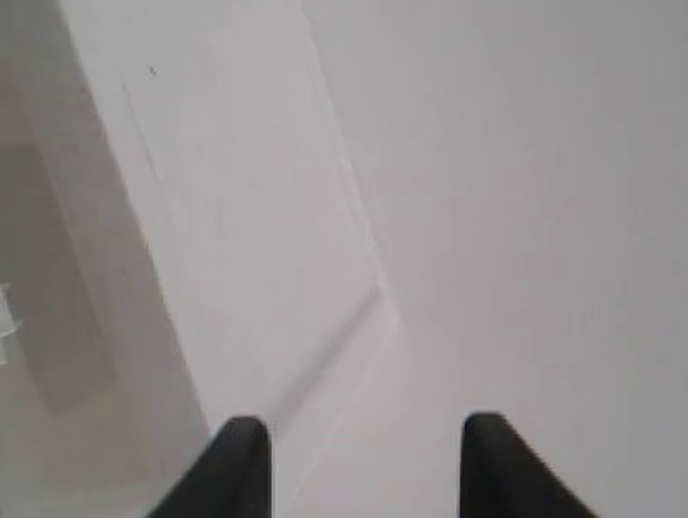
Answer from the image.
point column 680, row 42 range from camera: 0.416 meters
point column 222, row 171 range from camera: 0.309 meters
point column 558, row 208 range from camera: 0.452 meters
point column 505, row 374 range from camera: 0.478 meters
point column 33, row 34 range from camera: 0.234 meters
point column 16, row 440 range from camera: 0.273 meters
